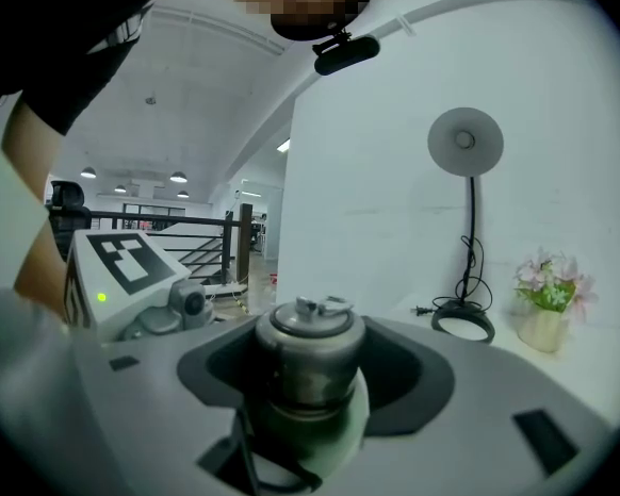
How far is pixel [377, 249] from me, looking through this camera (inches)? Reply in plain English.
In this image, the depth of pixel [377, 249] is roughly 23.3 in.
Answer this for the image: pixel [418, 152] closer to the camera than pixel [316, 137]? True or false?
true
Could you estimate how much farther pixel [182, 113] is from the camera than pixel [360, 243] (inches)? Reply in plain English.
The front-to-back separation from pixel [360, 243] back to pixel [182, 113] is 55.8 in.
How much distance separates the camera from pixel [255, 126] (inches)? Reply in plain English.
Along the camera's viewing axis, pixel [255, 126] is 67.1 in out.
Distance of pixel [417, 257] from camera < 30 in? True or false?
true
Can you estimate how far pixel [418, 152] is from pixel [417, 257] (inches)? Reply in plain English.
The direct distance between pixel [417, 257] and pixel [418, 152] works out to 14.6 in.
